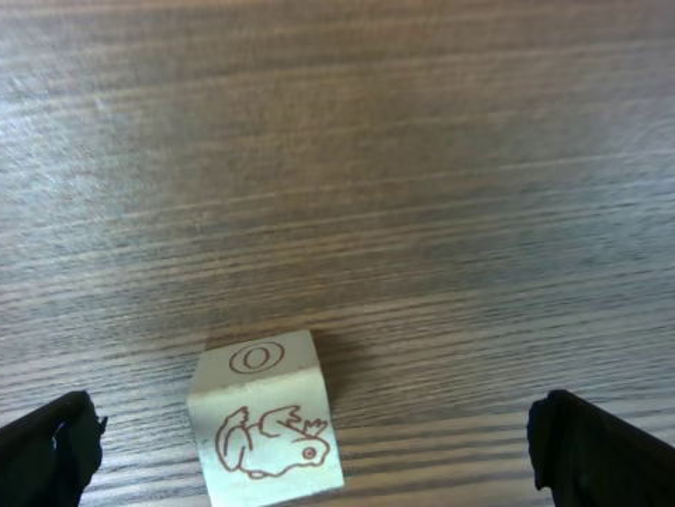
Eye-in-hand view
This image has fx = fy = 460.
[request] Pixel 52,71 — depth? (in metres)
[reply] 0.112
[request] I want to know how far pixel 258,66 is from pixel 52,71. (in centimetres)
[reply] 5.2
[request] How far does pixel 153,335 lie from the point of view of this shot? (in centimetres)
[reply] 12.3
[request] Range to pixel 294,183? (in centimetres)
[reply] 12.4
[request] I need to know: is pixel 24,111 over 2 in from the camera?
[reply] yes
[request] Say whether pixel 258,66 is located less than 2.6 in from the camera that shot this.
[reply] no
